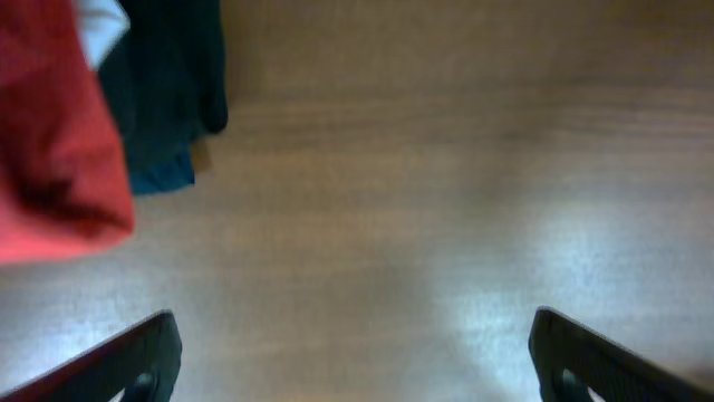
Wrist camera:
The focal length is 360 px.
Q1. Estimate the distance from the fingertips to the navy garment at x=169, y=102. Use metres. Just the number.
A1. 0.182

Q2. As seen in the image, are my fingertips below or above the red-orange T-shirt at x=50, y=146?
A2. below

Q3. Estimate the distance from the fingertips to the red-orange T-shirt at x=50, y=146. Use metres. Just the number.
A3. 0.137

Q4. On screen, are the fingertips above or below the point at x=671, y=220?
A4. below

